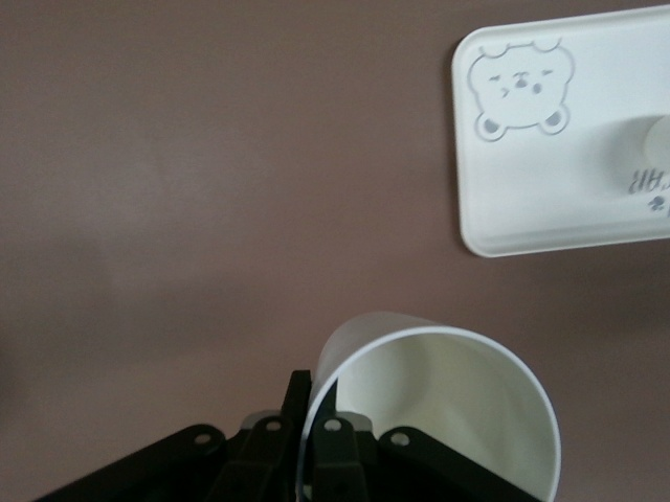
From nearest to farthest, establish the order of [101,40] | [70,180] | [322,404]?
1. [322,404]
2. [101,40]
3. [70,180]

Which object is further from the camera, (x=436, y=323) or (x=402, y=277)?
(x=402, y=277)

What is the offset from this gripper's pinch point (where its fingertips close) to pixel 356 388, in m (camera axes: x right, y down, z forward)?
(0.019, 0.002, 0.031)

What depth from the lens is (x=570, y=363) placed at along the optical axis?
0.455 meters

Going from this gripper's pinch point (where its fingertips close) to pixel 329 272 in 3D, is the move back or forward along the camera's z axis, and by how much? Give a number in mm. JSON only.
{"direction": "forward", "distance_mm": 271}

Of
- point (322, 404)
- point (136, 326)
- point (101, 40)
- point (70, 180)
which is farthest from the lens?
point (136, 326)

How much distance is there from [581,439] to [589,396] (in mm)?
55

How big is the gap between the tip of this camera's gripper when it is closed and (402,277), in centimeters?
28.6

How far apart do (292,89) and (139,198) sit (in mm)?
193

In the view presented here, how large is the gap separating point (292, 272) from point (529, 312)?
262 millimetres

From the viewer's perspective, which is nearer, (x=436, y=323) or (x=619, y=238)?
(x=436, y=323)

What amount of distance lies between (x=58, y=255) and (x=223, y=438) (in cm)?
42.1

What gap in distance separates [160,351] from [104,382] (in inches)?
3.10

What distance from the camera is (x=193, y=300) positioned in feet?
1.450

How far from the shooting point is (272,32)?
1.276 ft

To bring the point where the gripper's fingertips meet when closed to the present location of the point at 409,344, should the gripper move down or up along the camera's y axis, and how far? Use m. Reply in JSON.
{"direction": "up", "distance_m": 0.020}

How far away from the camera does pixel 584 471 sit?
482mm

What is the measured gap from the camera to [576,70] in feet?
1.286

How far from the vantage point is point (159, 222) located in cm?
42.5

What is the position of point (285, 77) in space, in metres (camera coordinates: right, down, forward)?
(-0.052, -0.175, 0.397)

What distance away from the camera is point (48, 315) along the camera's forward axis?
1.463 ft

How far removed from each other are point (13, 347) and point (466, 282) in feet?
1.675

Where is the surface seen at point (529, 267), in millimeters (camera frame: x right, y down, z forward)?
(204, 12, 433)

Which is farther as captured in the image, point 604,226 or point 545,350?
point 545,350

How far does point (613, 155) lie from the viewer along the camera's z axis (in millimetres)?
408

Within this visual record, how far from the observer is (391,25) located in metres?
0.387

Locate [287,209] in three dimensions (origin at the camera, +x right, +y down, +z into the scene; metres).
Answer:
(-0.053, -0.048, 0.422)
